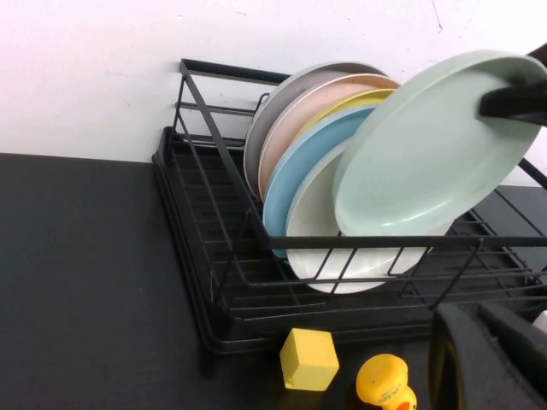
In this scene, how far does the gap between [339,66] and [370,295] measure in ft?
0.768

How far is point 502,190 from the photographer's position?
88.4cm

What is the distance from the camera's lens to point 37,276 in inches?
17.30

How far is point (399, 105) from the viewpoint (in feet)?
1.134

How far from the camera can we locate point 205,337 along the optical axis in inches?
17.26

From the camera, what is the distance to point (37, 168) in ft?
1.814

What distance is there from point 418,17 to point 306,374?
48.5cm

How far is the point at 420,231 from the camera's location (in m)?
0.485

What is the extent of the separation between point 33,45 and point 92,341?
0.309 m

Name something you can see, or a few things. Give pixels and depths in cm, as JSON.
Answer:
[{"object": "plate", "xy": [427, 145], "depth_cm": 42.3}, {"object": "rack", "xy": [218, 257], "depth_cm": 51.8}]

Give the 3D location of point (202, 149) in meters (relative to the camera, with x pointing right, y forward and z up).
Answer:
(-0.087, 0.665, 0.086)

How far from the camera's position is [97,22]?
1.738 ft

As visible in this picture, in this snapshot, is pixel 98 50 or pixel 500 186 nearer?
pixel 98 50

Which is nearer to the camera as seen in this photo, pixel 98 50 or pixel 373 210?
pixel 373 210

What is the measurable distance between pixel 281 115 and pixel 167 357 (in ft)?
0.774

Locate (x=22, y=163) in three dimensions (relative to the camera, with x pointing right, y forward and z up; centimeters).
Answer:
(-26.2, 55.2, 5.6)

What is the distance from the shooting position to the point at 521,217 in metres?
0.820

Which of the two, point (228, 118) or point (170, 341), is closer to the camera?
point (170, 341)
